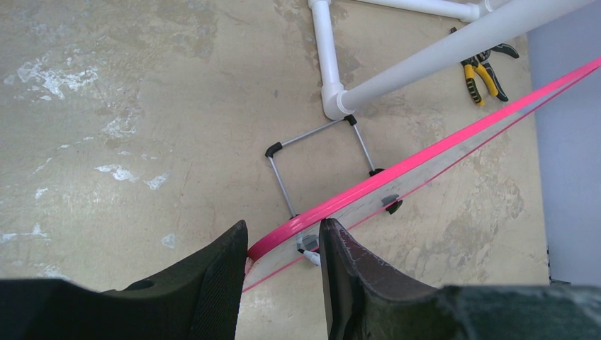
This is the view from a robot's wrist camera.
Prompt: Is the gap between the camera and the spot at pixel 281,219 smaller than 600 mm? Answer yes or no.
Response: Yes.

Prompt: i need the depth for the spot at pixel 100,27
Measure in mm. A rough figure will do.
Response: 340

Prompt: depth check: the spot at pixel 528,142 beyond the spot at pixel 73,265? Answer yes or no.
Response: Yes.

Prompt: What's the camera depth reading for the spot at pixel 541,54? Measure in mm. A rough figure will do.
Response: 732

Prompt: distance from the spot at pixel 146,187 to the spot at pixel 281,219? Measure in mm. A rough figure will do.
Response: 170

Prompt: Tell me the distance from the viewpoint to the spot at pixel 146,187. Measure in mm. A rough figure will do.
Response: 347

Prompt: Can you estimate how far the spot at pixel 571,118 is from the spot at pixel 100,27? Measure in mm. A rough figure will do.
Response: 897

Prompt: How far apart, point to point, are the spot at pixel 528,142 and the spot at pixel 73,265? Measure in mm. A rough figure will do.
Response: 841

